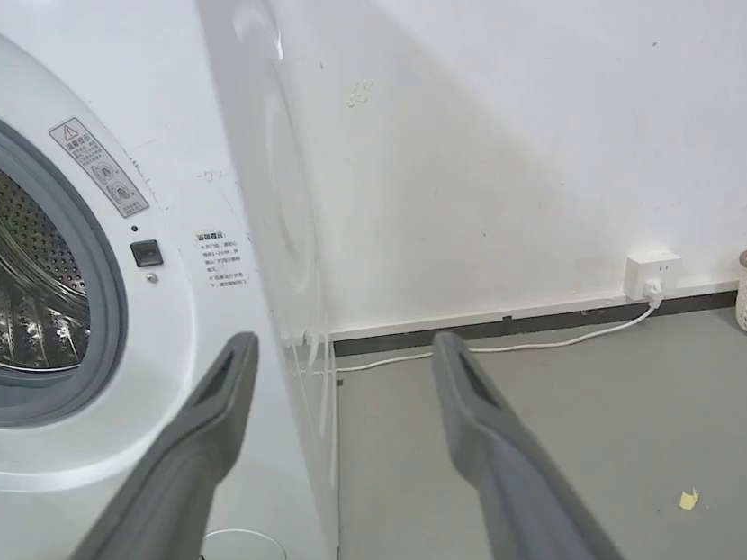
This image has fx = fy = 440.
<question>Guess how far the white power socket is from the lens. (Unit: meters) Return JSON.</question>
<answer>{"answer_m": 0.881}</answer>
